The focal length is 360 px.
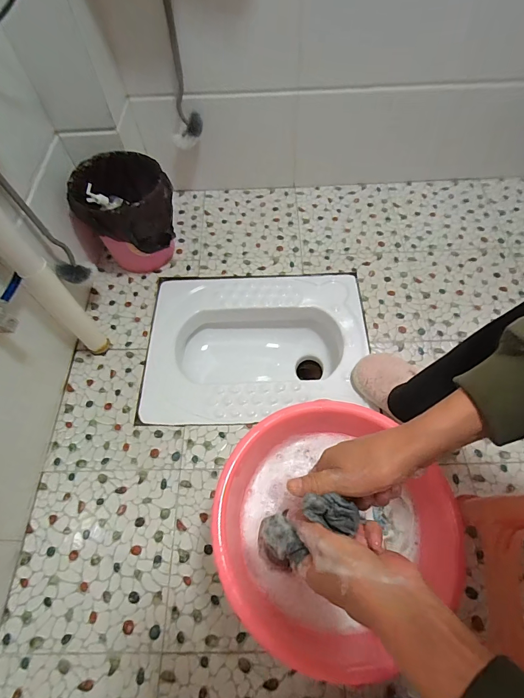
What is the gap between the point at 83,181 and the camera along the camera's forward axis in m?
0.877

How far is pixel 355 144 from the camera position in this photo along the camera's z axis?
44.40 inches

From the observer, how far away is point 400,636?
251 mm

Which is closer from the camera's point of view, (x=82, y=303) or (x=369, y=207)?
(x=82, y=303)

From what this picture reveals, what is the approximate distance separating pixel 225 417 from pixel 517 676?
2.093 ft

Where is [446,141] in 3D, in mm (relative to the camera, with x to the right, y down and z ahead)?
(589, -664, 1145)

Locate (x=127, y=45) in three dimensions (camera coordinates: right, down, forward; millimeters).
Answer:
(-312, -702, 829)

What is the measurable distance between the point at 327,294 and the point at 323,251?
0.511ft

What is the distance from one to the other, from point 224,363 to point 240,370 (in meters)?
0.050

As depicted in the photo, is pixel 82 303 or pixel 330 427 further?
pixel 82 303

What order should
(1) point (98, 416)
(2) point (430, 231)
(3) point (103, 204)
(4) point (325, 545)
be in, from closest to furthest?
(4) point (325, 545) < (1) point (98, 416) < (3) point (103, 204) < (2) point (430, 231)

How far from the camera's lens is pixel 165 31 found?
2.662 ft

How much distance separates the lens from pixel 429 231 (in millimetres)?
1074

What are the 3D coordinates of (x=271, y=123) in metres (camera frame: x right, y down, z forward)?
(0.026, -0.649, 1.029)

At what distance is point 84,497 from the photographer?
0.734 metres

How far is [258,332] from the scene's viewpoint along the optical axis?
3.402 feet

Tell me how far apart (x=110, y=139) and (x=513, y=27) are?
1000 millimetres

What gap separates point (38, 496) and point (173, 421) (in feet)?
1.014

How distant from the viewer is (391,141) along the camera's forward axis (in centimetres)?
112.5

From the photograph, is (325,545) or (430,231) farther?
(430,231)

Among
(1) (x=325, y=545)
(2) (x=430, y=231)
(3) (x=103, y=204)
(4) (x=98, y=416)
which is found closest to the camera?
(1) (x=325, y=545)

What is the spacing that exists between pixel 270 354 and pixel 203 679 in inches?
27.66

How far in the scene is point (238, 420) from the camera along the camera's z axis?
81.1 cm
